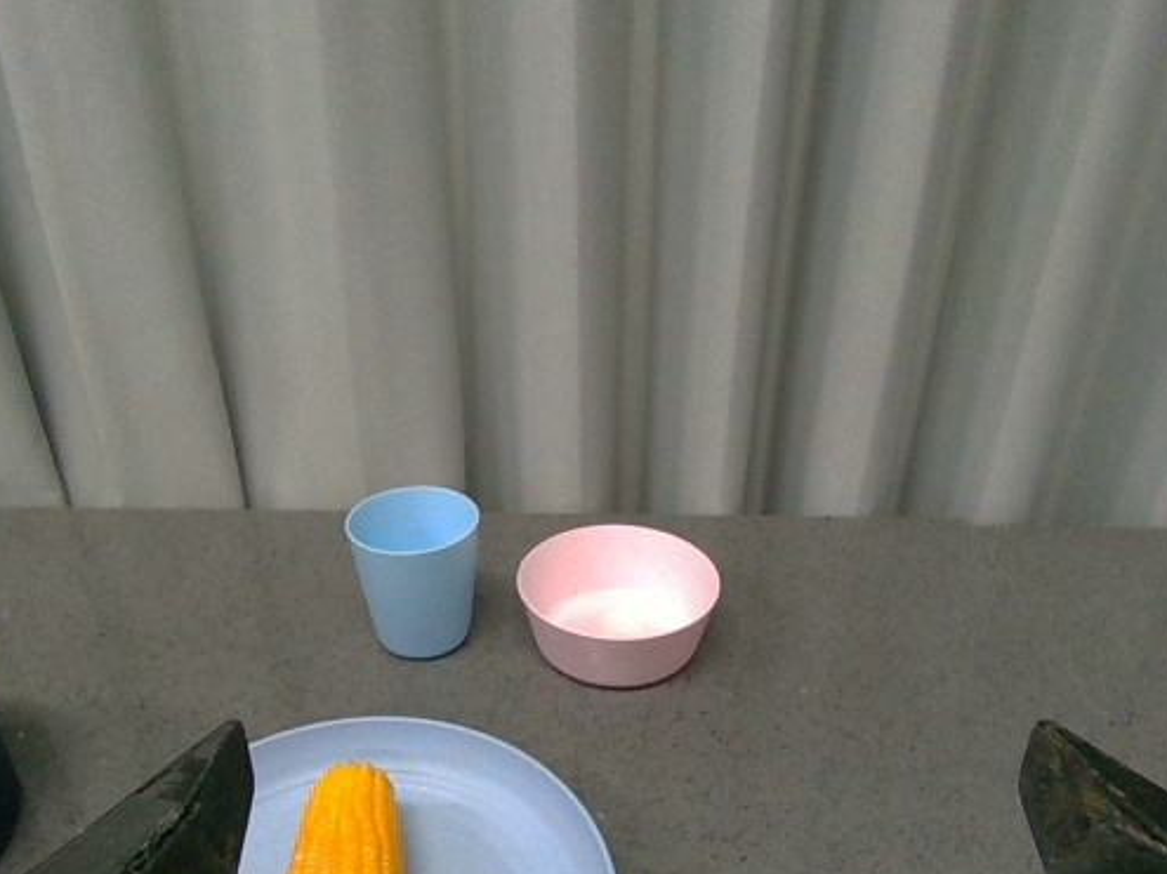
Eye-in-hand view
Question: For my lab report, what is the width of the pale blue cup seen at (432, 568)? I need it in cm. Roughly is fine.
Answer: My estimate is 7 centimetres.

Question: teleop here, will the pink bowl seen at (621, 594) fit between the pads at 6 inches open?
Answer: yep

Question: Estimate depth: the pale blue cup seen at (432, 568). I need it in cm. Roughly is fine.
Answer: About 52 centimetres.

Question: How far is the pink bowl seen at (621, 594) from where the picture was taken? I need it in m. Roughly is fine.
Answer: The camera is 0.61 metres from the pink bowl seen at (621, 594).

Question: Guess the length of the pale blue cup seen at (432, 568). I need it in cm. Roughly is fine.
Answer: 11 centimetres end to end.

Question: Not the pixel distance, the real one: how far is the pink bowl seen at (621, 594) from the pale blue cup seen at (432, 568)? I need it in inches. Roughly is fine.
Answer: 6 inches

